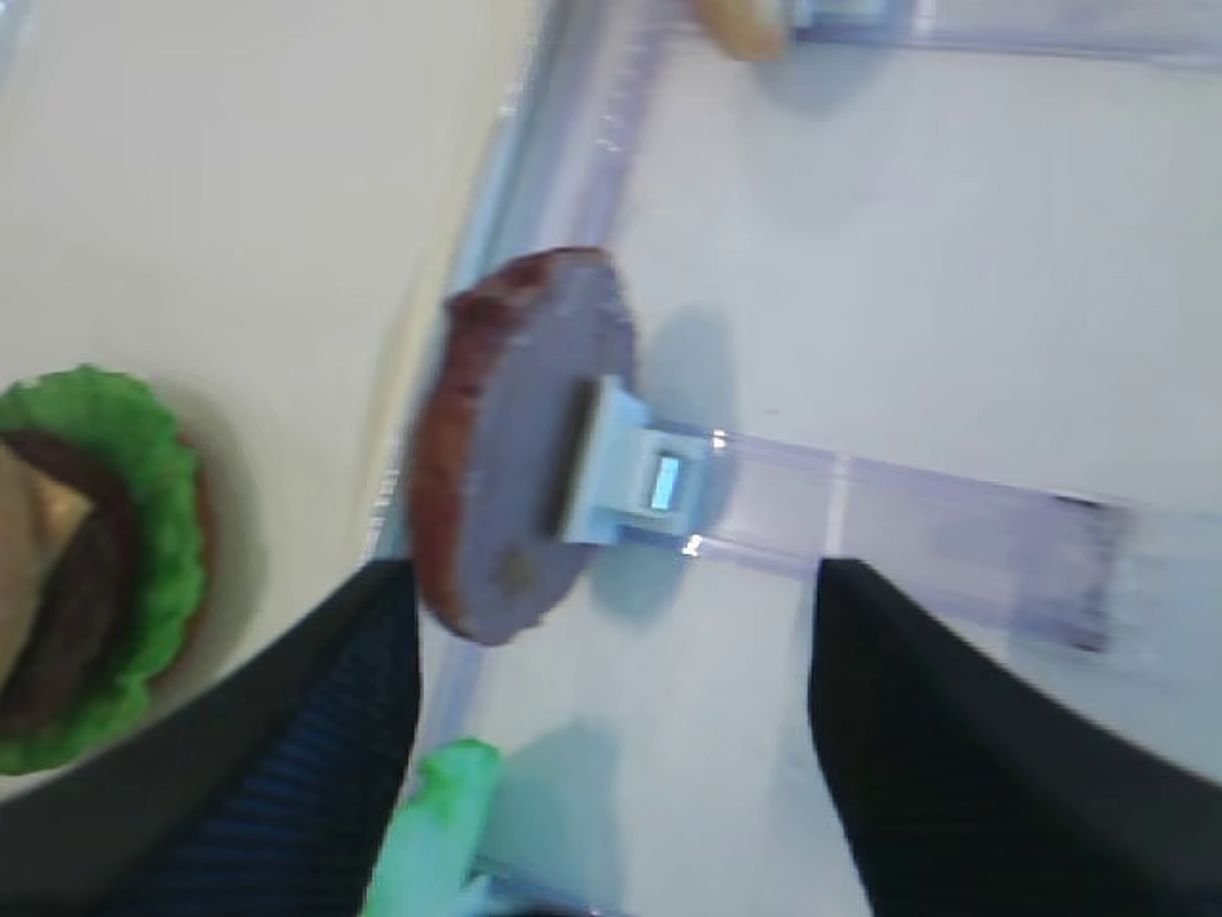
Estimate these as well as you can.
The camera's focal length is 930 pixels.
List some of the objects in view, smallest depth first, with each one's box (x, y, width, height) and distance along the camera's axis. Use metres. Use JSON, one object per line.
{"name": "brown toy meat patty", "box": [407, 248, 227, 398], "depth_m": 0.173}
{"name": "green toy", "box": [363, 739, 139, 178], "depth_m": 0.183}
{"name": "clear plastic strip", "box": [630, 424, 506, 227], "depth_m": 0.223}
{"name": "clear plastic tray", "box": [370, 0, 852, 751], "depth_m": 0.286}

